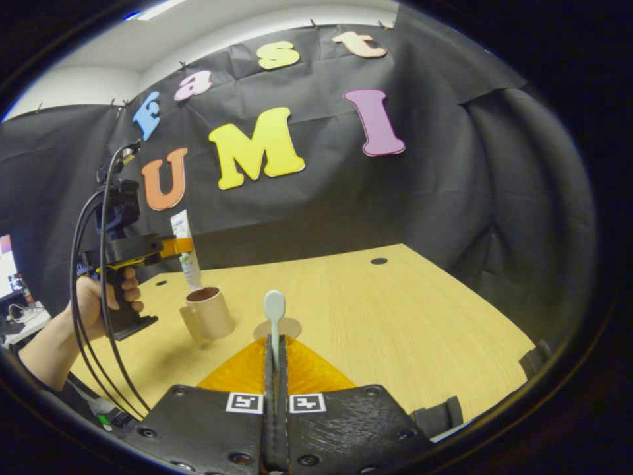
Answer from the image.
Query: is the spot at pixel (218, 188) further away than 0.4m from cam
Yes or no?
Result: yes
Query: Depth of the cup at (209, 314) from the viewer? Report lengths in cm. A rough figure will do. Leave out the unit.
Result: 30
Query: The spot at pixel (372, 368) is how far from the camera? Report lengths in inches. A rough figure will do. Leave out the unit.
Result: 9
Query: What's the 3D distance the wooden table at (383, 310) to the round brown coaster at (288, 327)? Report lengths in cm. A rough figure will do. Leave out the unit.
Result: 18
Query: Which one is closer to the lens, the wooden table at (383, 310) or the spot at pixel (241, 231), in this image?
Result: wooden table at (383, 310)
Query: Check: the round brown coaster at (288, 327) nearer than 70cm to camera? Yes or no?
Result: yes
